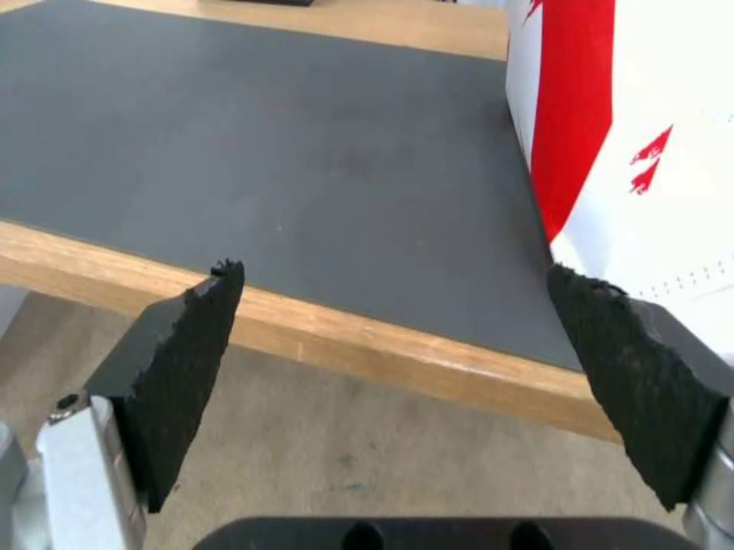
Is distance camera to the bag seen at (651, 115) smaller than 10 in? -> Yes.
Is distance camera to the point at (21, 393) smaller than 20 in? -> No.
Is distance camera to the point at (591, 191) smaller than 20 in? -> Yes.
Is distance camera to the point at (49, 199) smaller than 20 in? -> Yes.
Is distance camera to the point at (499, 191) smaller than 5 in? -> No.
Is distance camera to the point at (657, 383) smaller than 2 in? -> No.
